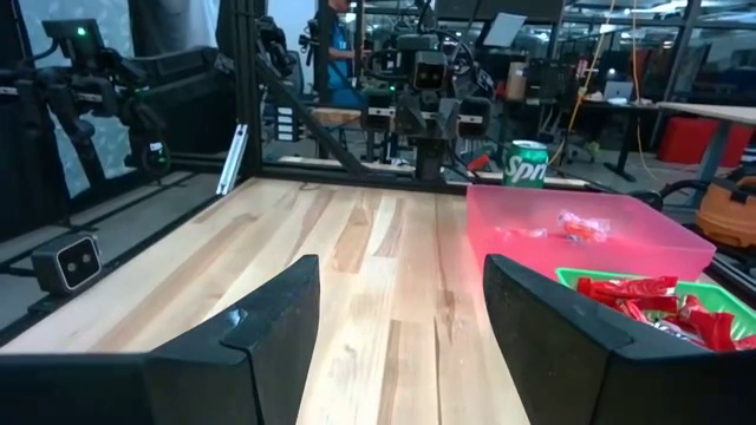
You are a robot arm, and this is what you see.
lateral and vertical fingertip move to the green bin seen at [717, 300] - right 303 mm / down 145 mm
the green bin along-axis offset from the jaw tips - 203 mm
